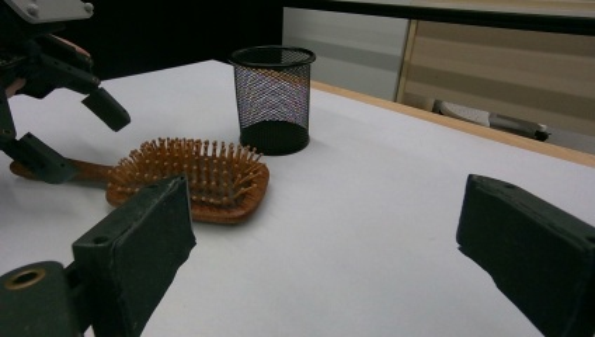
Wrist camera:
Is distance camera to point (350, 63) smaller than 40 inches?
Nope.
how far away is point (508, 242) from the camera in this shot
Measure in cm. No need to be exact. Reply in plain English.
The estimated depth of point (508, 242) from the camera is 8 centimetres.
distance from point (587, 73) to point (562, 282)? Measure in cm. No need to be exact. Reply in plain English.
Point (562, 282) lies at a distance from point (587, 73) of about 139 centimetres.
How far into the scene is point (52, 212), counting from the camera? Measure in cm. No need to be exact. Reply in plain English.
From the lens, point (52, 212) is about 24 centimetres away.
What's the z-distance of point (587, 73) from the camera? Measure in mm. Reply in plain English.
Along the camera's viewing axis, point (587, 73) is 1038 millimetres out.
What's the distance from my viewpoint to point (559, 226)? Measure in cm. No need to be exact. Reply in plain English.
The camera sees point (559, 226) at a depth of 7 centimetres.
